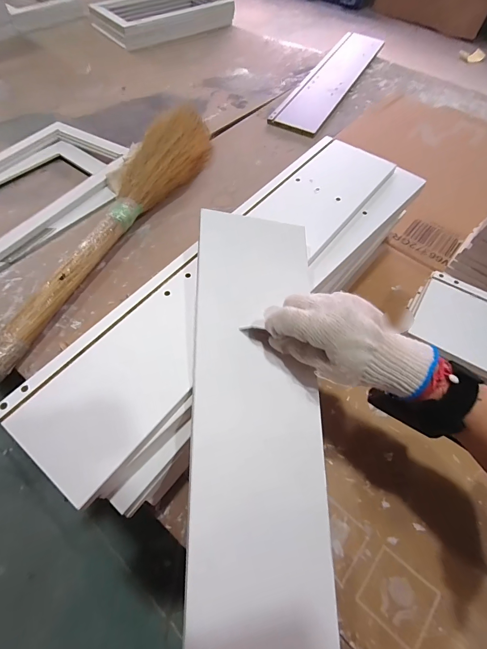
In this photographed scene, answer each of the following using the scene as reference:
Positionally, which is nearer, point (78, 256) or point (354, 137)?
point (78, 256)

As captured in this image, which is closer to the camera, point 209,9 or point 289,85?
point 289,85

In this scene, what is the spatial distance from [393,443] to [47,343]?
48.3 cm

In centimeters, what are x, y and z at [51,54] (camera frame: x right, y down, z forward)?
(-58.4, -82.3, 100.7)

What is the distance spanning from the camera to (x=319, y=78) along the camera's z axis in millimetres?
871

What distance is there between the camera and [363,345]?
26.4 cm

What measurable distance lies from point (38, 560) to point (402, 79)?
68.88 inches

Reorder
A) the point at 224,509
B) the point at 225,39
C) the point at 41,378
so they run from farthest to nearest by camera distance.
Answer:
1. the point at 225,39
2. the point at 41,378
3. the point at 224,509

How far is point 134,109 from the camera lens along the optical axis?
33.46 inches

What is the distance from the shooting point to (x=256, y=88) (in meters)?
0.920

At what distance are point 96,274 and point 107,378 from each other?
293 millimetres

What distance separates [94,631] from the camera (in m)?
0.936

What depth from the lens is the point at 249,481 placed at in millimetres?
287

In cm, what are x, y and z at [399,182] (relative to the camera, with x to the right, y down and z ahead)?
(22.3, -20.4, 47.4)

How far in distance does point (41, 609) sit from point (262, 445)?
113.2 centimetres

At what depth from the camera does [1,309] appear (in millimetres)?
500

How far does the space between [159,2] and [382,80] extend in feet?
2.817

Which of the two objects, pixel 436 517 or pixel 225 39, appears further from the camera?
pixel 225 39

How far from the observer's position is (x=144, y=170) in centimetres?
60.0

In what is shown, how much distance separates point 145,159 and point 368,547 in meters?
0.681

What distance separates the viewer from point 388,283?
53.3cm

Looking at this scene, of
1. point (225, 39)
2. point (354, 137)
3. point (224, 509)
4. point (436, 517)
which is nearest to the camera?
point (224, 509)

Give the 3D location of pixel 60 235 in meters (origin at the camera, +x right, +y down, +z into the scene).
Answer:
(-0.326, -0.159, 0.590)
